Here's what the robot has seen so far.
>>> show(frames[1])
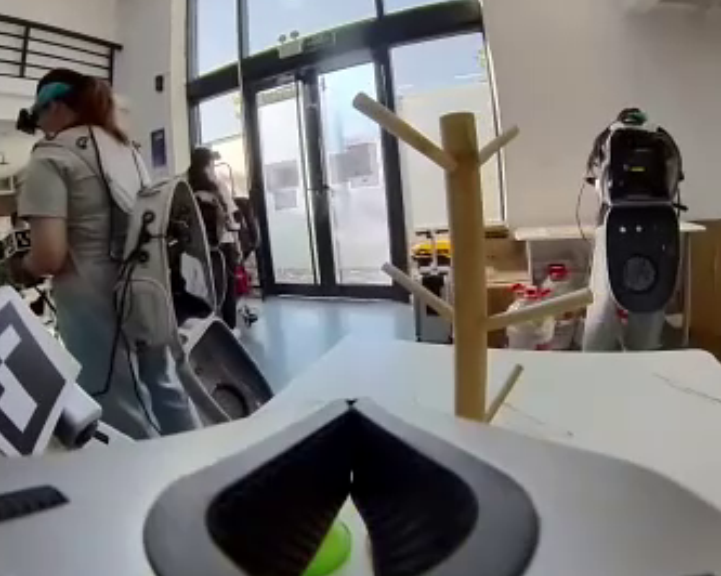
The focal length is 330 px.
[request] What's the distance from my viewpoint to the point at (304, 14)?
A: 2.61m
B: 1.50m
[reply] A
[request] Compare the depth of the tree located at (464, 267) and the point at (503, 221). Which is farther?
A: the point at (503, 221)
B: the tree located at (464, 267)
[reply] A
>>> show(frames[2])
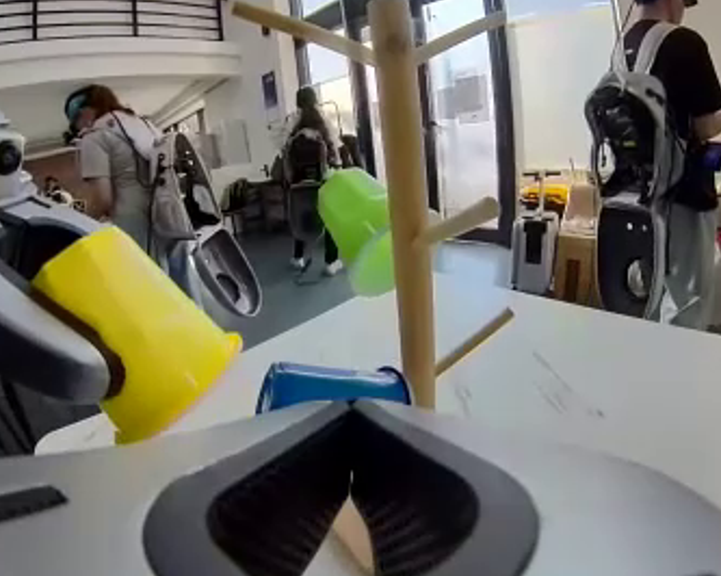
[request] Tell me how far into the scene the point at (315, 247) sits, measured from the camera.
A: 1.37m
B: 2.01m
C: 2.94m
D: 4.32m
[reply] C
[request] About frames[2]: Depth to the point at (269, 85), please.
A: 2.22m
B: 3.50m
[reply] B
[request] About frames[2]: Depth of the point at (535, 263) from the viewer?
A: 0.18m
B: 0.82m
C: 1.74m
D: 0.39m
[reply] C
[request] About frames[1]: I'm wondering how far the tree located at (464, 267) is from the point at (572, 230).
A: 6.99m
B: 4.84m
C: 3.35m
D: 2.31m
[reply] D
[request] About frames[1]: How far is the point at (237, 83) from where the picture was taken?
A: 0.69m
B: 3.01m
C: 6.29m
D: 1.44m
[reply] B
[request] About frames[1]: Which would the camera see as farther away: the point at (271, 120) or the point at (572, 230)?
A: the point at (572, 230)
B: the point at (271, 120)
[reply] B
